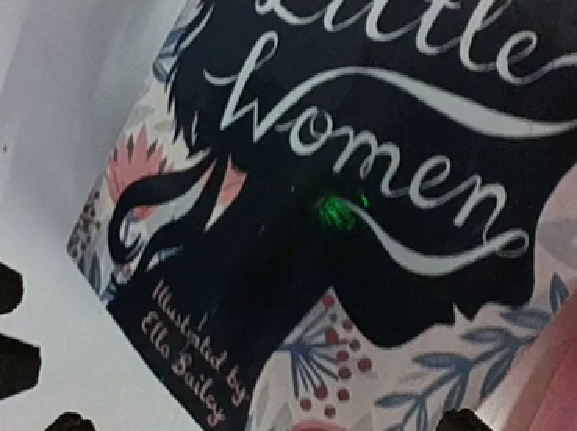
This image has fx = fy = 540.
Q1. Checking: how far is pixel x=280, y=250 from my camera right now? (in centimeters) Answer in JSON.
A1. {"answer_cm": 13.3}

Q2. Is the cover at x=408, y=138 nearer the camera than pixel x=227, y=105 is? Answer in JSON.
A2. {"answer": true}

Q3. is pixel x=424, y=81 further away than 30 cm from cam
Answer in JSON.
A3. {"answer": false}

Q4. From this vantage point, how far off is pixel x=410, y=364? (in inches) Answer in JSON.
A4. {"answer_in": 4.5}

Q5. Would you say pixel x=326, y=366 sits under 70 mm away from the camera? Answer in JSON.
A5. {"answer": false}

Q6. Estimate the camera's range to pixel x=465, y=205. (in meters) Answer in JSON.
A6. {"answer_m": 0.109}

